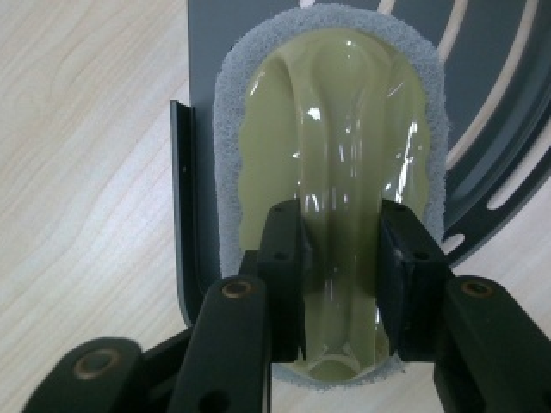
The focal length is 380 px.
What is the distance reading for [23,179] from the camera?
218mm

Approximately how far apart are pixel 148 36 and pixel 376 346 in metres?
0.190

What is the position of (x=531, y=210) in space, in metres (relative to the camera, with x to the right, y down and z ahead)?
(0.159, 0.003, 0.221)

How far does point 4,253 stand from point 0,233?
0.48 inches

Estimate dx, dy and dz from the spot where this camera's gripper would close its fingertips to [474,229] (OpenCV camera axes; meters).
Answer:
(0.091, 0.005, 0.083)

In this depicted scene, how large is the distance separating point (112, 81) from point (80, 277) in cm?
11.5

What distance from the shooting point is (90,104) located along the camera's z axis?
8.26 inches

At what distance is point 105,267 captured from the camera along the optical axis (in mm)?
227

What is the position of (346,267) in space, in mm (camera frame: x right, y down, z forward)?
(18, 16, 94)

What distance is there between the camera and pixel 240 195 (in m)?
0.117

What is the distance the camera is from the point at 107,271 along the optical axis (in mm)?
227

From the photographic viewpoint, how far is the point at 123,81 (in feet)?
0.682

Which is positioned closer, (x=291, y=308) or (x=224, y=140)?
(x=291, y=308)

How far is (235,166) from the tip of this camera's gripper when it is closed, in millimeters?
37

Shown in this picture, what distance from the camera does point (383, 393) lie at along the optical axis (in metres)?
0.243

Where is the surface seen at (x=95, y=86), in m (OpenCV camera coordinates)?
(-0.097, -0.065, 0.208)

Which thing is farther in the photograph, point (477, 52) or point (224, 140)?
point (477, 52)

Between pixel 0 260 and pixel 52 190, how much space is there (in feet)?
0.173

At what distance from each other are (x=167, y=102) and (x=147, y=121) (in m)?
0.016

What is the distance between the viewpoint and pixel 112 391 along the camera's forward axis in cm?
5.3

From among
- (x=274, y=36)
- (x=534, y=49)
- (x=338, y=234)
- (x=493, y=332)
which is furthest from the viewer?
(x=534, y=49)

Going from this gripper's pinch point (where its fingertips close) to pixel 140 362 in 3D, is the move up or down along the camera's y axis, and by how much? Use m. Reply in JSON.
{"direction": "down", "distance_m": 0.017}

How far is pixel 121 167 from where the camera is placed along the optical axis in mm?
216

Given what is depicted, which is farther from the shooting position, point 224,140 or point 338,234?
point 224,140

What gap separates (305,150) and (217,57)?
0.445 ft

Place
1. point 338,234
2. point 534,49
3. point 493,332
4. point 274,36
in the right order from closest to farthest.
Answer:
point 493,332
point 338,234
point 274,36
point 534,49

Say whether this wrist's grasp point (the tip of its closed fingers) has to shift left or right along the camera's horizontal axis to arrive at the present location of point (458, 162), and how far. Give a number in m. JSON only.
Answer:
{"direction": "right", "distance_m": 0.091}
